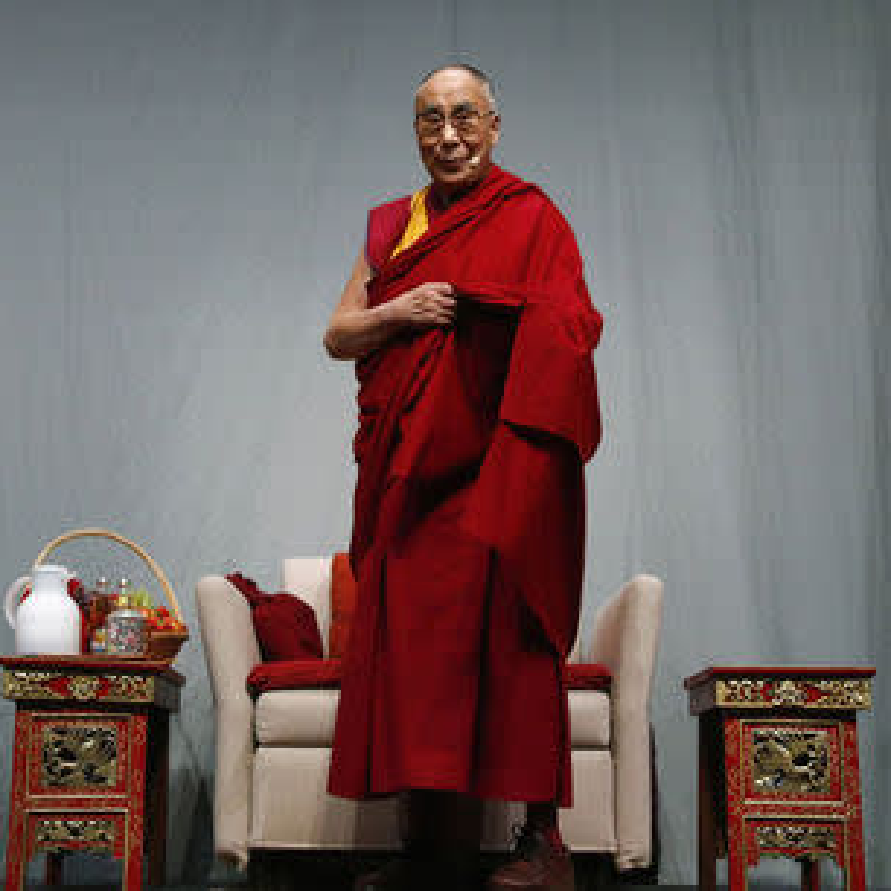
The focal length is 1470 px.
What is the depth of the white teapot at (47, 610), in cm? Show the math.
Endpoints: (42, 563), (42, 656)
Actual size ≈ 19.2 cm
Apparent size = 656 − 563 = 93 px
Distance = focal length × actual size / apparent size = 1470 × 19.2 / 93 = 303.5 cm
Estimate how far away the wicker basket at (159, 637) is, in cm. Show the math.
Endpoints: (51, 538), (186, 640)
Actual size ≈ 35.1 cm
Apparent size = √((186 − 51)² + (640 − 538)²) = 169 px
Distance = focal length × actual size / apparent size = 1470 × 35.1 / 169 = 305.3 cm
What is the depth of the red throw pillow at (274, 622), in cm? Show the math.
Endpoints: (225, 575), (322, 658)
Actual size ≈ 27.8 cm
Apparent size = √((322 − 225)² + (658 − 575)²) = 128 px
Distance = focal length × actual size / apparent size = 1470 × 27.8 / 128 = 319.3 cm
